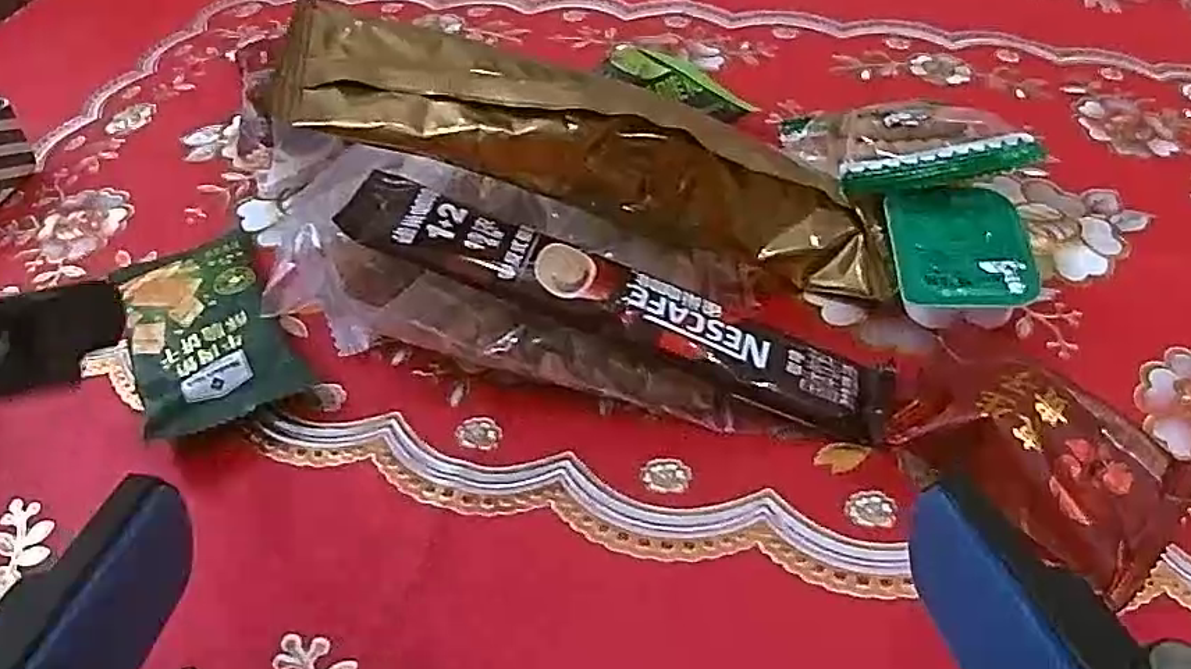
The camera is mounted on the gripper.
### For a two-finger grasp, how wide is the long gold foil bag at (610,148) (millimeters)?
32 mm.

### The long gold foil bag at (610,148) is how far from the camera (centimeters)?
20.5 cm.

